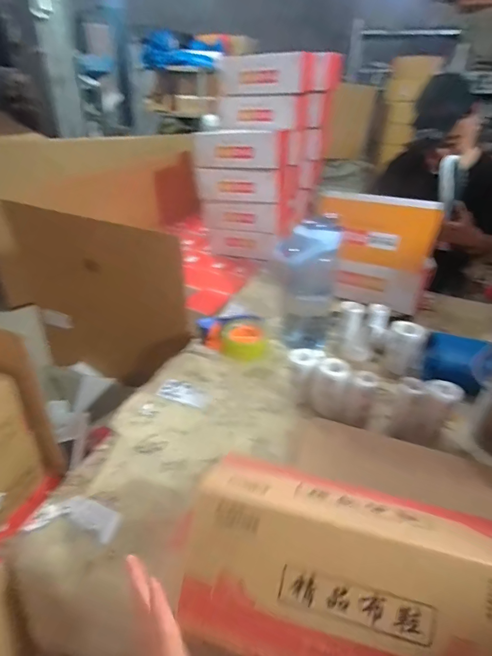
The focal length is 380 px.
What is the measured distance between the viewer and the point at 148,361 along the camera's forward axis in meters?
1.164

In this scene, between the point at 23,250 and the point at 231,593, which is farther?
the point at 23,250

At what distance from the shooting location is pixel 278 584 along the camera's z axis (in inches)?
12.64

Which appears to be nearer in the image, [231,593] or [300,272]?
[231,593]

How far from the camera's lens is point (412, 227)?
39.50 inches

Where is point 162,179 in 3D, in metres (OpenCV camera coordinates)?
(-0.427, -0.755, 1.965)

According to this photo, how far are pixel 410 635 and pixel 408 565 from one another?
5.2 cm

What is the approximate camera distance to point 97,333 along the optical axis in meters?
1.210

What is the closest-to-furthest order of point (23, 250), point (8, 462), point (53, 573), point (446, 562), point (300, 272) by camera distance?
1. point (446, 562)
2. point (53, 573)
3. point (8, 462)
4. point (300, 272)
5. point (23, 250)

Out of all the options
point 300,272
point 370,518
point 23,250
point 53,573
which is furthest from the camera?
point 23,250

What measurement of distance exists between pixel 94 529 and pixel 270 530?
31.6 centimetres

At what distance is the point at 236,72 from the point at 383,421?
1.316 meters

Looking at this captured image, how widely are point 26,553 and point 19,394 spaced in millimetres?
214

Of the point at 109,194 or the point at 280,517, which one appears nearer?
the point at 280,517

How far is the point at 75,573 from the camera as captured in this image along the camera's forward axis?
0.487 metres

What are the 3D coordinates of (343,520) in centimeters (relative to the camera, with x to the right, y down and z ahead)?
(8.2, 16.3, 32.6)

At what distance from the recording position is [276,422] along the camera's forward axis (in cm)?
68.1

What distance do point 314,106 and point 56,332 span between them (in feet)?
3.998

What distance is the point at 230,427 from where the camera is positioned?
26.78 inches

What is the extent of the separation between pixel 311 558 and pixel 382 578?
57 mm

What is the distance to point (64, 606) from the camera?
47.5cm

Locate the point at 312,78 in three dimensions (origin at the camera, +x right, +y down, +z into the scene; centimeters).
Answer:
(24.4, -91.3, 141.0)

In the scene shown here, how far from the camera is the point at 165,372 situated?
80.6 cm
